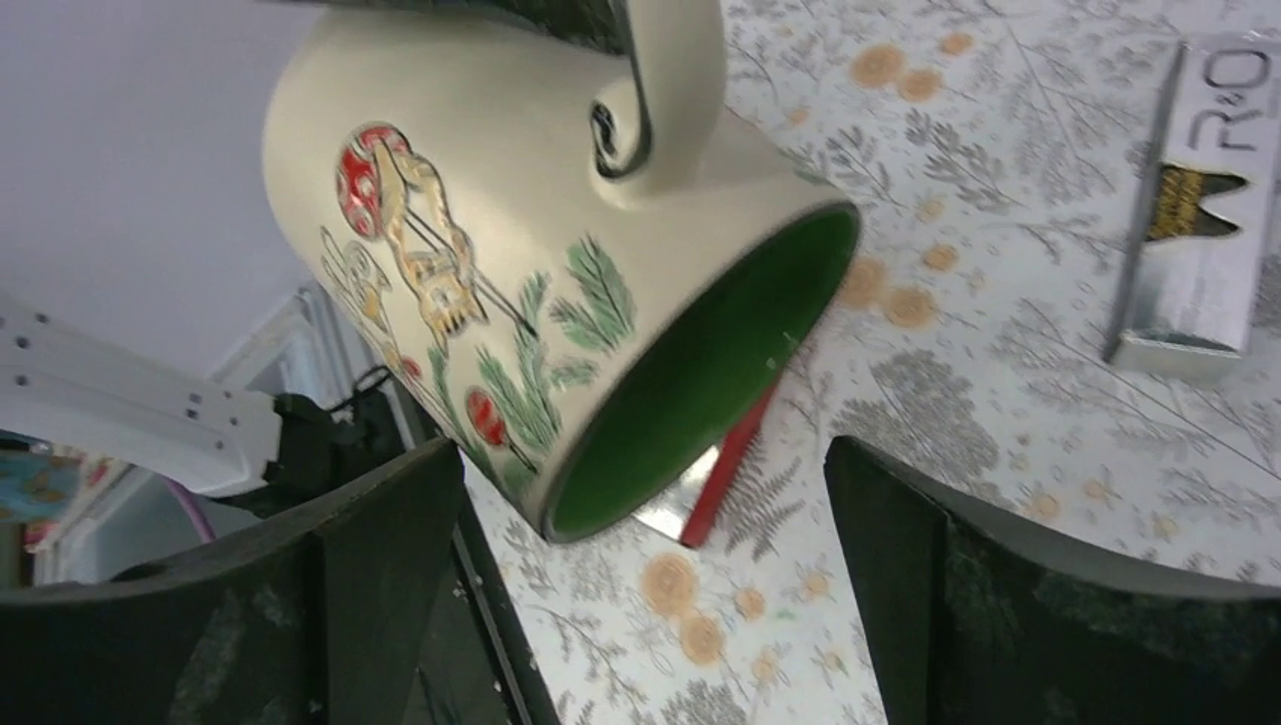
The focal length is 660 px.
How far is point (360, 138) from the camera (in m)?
0.129
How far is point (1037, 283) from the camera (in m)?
0.390
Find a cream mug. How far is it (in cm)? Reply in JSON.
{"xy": [580, 252], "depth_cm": 10.6}
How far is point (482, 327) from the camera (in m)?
0.113
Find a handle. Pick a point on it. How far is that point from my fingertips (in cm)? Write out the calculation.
Where the fingertips would meet: pixel (643, 450), depth ≈ 14.9 cm
Handle: pixel (656, 112), depth ≈ 9.4 cm
Ahead = object depth − fingertip depth = 9.4 − 14.9 = -5.5 cm
Right of the fingertips ≈ 0.2 cm
Down from the fingertips ≈ -5.5 cm
Distance = √(ahead² + right² + down²) = √((-5.5)² + 0.2² + (-5.5)²) = 7.8 cm
